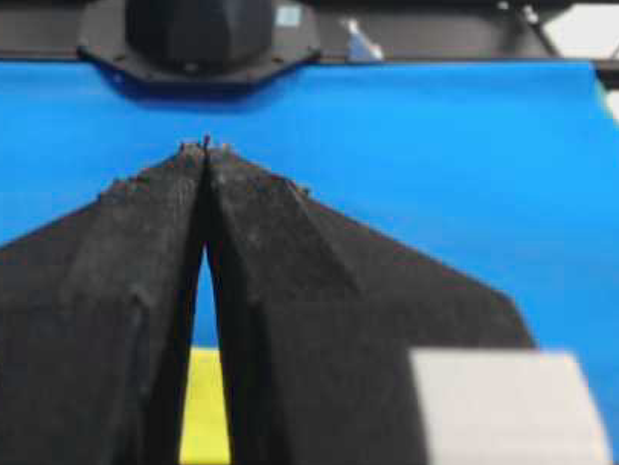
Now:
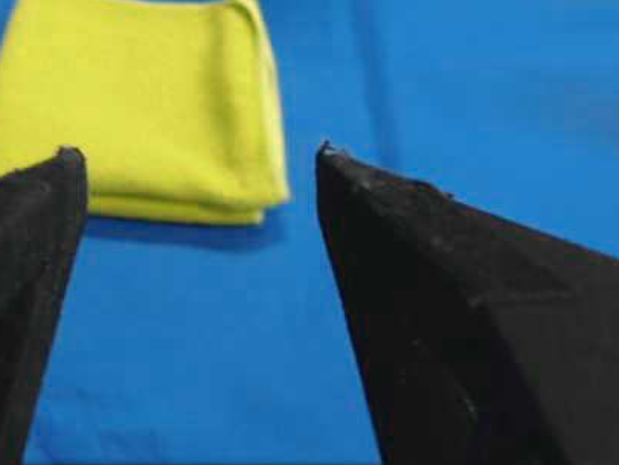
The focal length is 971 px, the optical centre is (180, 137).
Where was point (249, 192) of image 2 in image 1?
out of view
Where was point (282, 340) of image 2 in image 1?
out of view
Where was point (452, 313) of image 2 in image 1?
on the gripper
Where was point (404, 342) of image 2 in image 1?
on the gripper
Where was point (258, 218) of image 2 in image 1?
out of view
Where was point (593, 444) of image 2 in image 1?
on the gripper
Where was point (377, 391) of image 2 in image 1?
on the gripper
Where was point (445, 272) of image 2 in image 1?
on the gripper
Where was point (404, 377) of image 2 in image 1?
on the gripper
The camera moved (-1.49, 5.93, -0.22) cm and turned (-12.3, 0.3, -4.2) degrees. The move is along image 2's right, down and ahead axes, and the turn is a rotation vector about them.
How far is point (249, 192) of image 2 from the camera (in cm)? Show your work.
In image 1: out of view, so can't triangulate
Estimated depth ~ 44.0 cm
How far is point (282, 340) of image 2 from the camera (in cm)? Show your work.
In image 1: out of view, so can't triangulate
Estimated depth ~ 40.9 cm
